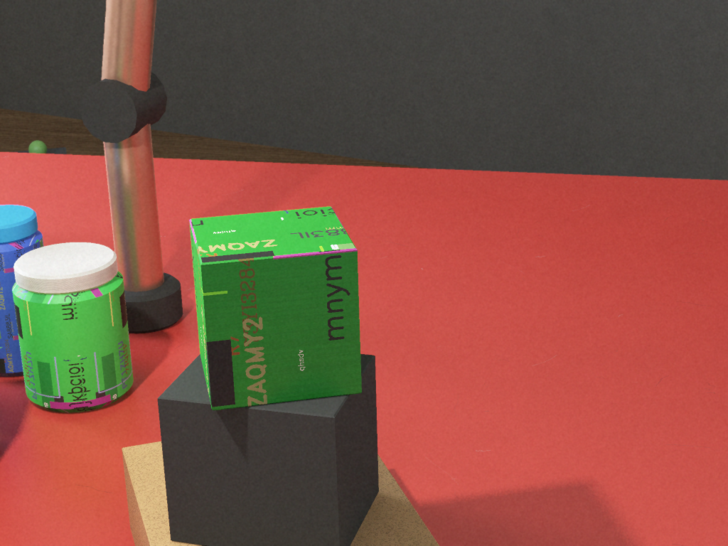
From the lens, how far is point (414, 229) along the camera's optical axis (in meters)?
1.36

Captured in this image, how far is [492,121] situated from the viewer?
4.50 meters

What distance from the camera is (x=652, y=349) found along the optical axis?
1.06 meters

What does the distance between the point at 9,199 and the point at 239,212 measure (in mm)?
280

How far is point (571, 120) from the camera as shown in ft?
14.24

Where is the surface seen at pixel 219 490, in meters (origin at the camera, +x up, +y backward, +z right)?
(-0.115, -0.688, -0.077)

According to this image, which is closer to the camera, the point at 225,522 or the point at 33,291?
the point at 225,522

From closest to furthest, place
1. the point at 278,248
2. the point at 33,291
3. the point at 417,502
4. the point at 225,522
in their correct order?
the point at 278,248 → the point at 225,522 → the point at 417,502 → the point at 33,291

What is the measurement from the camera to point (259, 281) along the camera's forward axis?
25.24 inches

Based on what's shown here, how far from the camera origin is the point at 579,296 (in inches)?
46.25

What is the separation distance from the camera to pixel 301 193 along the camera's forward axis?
1.49 m

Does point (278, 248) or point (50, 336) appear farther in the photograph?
point (50, 336)

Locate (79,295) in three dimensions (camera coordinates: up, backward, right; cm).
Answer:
(-1.6, -95.4, -20.9)

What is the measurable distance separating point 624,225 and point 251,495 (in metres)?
0.77

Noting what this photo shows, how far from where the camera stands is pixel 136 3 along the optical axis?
1.03 meters

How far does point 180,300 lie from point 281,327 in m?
0.51

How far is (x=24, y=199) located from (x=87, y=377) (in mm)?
576
